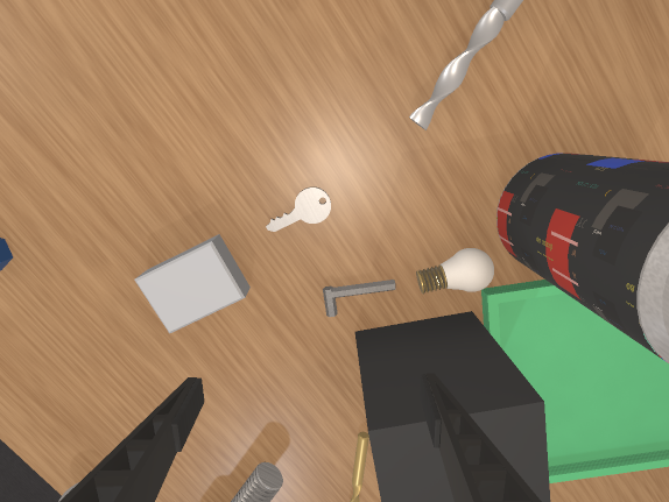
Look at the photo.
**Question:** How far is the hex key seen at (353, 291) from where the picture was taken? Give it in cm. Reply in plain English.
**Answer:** Approximately 24.7 cm.

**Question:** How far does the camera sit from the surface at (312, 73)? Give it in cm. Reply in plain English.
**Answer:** Approximately 22.0 cm.

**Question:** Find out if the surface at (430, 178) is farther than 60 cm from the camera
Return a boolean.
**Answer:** False

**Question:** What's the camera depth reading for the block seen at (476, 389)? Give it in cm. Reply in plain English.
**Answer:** That's 18.7 cm.

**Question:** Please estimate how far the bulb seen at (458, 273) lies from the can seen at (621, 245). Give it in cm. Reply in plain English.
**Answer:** Estimated: 9.6 cm.

